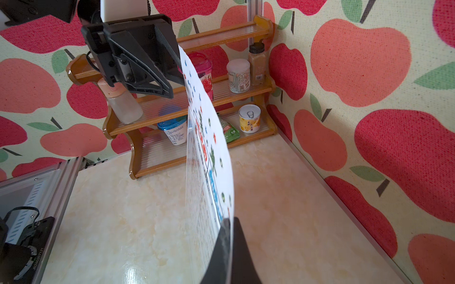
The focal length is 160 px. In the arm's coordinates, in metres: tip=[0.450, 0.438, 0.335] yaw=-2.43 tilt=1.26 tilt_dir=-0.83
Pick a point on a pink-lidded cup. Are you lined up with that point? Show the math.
Pink-lidded cup: pixel (201, 61)
Going straight down, the gripper lands at: (229, 227)
Error right in the image ≈ -0.077 m
Error up in the image ≈ 0.381 m
Image right, in the arm's axes = (cos(yaw), sin(yaw)) = (cos(-2.43), sin(-2.43)) = (-0.757, -0.653)
Image up, in the arm's axes = (-sin(yaw), cos(yaw)) = (0.653, -0.757)
Move = error right × image right + error up × image up = -0.077 × (-0.757, -0.653) + 0.381 × (0.653, -0.757) = (0.307, -0.238) m
Target = tip + move = (0.450, 0.438) + (0.307, -0.238) = (0.757, 0.200) m
Distance to move = √(0.307² + (-0.238)²) = 0.388 m
Lined up (within 0.02 m)? 0.388 ≥ 0.02, so no
